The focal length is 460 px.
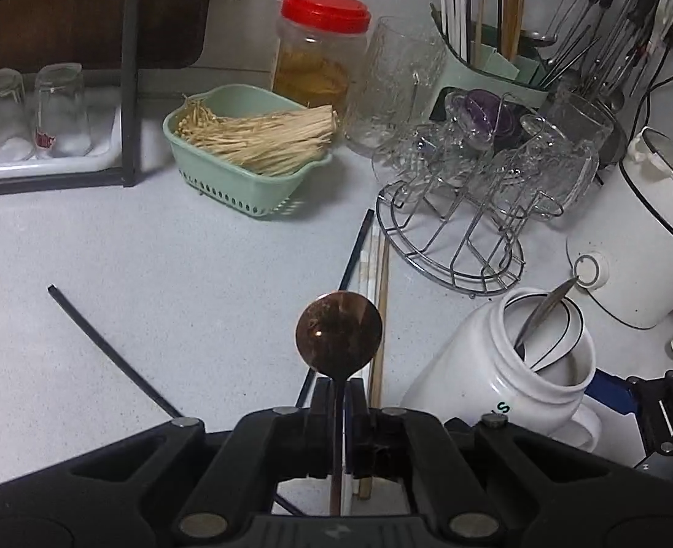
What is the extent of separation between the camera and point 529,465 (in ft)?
0.24

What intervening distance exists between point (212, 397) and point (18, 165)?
278 mm

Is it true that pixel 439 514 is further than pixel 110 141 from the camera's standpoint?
No

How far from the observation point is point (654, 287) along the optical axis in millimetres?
407

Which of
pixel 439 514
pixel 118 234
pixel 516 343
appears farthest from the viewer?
pixel 118 234

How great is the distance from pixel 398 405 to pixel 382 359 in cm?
3.7

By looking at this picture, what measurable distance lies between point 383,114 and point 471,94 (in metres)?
0.11

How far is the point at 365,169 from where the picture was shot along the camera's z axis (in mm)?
504

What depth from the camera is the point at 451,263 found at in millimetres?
424

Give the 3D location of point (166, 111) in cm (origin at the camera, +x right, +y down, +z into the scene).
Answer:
(-19.6, -18.8, 48.5)

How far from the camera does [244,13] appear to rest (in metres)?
0.45

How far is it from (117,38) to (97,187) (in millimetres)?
141

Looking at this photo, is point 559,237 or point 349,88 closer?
point 349,88

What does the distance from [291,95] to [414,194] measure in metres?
0.16

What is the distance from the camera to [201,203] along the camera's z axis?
39.9 centimetres

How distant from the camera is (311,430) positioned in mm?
107

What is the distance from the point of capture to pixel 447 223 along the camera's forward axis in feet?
1.56

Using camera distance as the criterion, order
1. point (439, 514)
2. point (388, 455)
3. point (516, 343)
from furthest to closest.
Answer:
point (516, 343) > point (388, 455) > point (439, 514)

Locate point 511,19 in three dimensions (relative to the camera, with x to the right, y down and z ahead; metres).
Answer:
(0.196, -0.288, 0.436)

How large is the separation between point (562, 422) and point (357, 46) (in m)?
0.39

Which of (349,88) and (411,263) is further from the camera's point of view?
(349,88)

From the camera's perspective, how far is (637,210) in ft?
1.29

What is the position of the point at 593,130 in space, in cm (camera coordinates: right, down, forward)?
(28.5, -16.0, 43.7)
